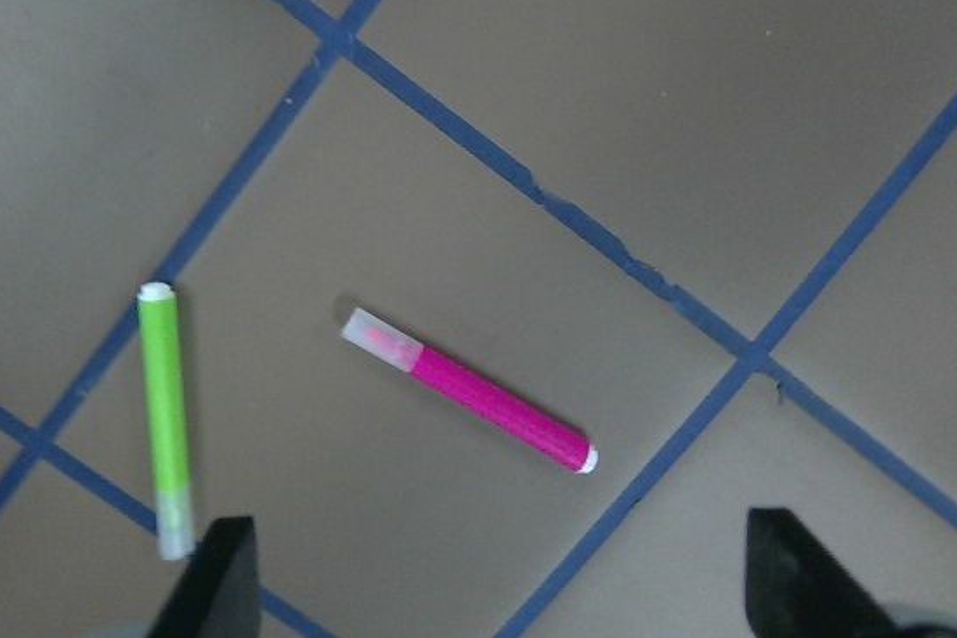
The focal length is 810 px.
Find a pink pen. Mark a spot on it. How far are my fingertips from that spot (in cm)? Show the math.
Where the fingertips would meet: at (496, 531), depth ≈ 16.0 cm
Pink pen: at (366, 332), depth ≈ 36.7 cm
Ahead = object depth − fingertip depth = 36.7 − 16.0 = 20.7 cm
Right of the fingertips ≈ -4.4 cm
Down from the fingertips ≈ -1.6 cm
Distance = √(ahead² + right² + down²) = √(20.7² + (-4.4)² + (-1.6)²) = 21.2 cm
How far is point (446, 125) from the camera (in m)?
0.357
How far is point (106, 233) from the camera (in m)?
0.368
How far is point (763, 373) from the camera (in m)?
0.374
